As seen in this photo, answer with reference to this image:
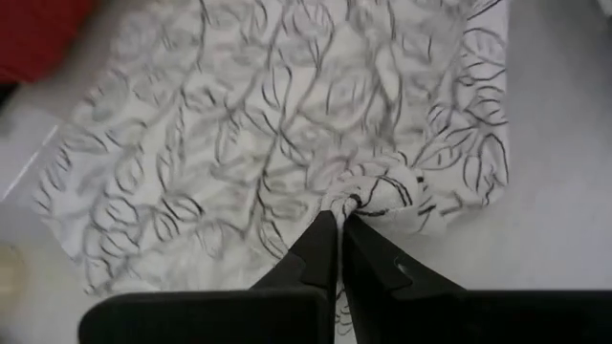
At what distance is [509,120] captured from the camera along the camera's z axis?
0.257 meters

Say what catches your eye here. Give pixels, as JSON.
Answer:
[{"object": "leaf-patterned cloth", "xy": [368, 195]}]

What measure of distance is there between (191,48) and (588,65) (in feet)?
1.187

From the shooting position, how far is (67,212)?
0.276 metres

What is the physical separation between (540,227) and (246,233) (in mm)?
233

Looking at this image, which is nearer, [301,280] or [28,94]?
[301,280]

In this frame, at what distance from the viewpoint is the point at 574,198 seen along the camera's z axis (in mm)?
238

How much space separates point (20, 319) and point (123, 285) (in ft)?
0.391

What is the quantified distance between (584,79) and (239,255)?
32.4cm

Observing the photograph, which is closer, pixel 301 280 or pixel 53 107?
pixel 301 280

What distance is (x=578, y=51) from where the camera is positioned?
10.29 inches

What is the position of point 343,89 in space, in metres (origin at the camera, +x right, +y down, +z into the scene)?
(0.031, -0.076, 0.277)

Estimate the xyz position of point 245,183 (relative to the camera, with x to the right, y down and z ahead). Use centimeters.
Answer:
(-5.5, 0.8, 27.0)

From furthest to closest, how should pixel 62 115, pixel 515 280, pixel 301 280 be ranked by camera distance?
pixel 62 115
pixel 515 280
pixel 301 280

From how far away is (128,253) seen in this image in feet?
0.867

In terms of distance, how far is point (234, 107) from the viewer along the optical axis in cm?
28.7

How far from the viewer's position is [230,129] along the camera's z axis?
0.283 metres

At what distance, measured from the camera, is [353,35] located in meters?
0.287
